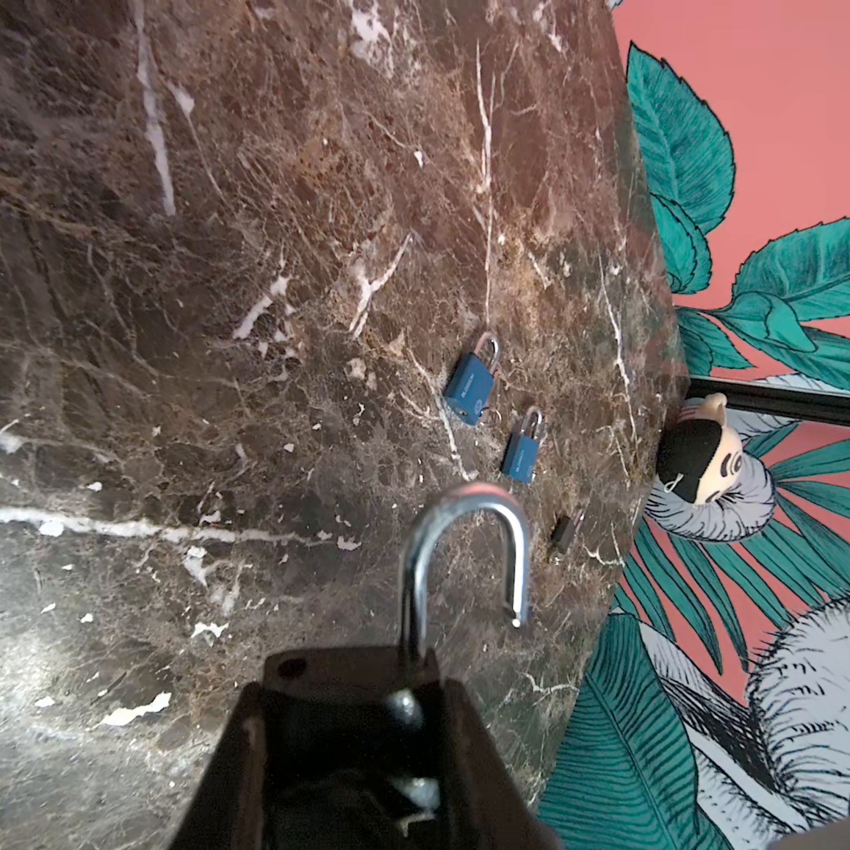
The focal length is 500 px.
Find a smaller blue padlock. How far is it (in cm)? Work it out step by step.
Pixel: (524, 445)
Opposite edges: (515, 480), (534, 406)
Apparent span = sqrt((534 - 515)**2 + (480 - 406)**2) = 76 px
True span ~ 6.6 cm
Depth = focal length * true span / apparent span = 500 * 6.6 / 76 = 43.4 cm
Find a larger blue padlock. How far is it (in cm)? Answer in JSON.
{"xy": [470, 387], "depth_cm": 34.5}
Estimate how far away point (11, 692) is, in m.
0.194
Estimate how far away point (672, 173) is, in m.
0.550
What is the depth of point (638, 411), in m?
0.635
